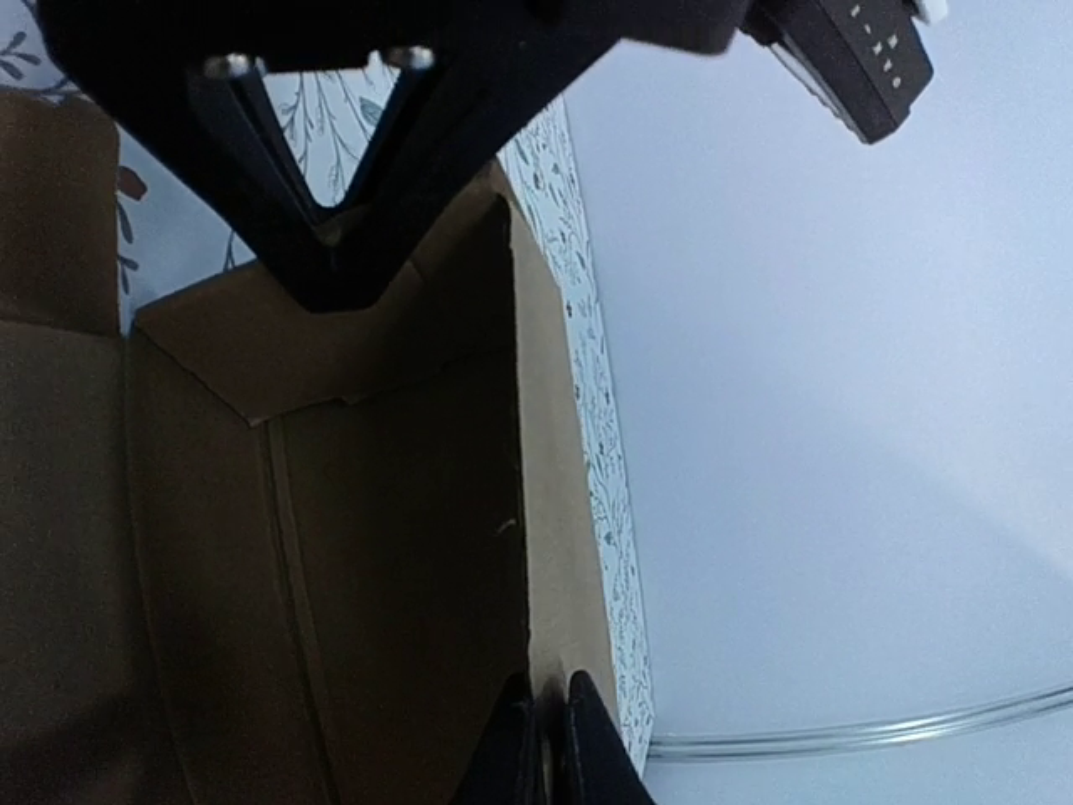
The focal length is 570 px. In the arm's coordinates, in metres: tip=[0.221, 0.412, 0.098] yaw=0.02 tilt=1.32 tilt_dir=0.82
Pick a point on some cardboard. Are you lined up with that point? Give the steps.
Cardboard: pixel (295, 532)
Where the gripper would land if it went straight down: (231, 651)
Gap right in the image ≈ 0.019 m
Gap up in the image ≈ 0.034 m
Image right, in the arm's axes = (cos(yaw), sin(yaw)) = (cos(0.02), sin(0.02)) = (1.000, 0.020)
Image up, in the arm's axes = (-sin(yaw), cos(yaw)) = (-0.020, 1.000)
Move = gap right × image right + gap up × image up = 0.019 × (1.000, 0.020) + 0.034 × (-0.020, 1.000) = (0.018, 0.034) m
Goal = tip + move = (0.221, 0.412) + (0.018, 0.034) = (0.239, 0.446) m
Distance to move = √(0.018² + 0.034²) = 0.038 m
Lined up (within 0.02 m)? 0.038 ≥ 0.02, so no
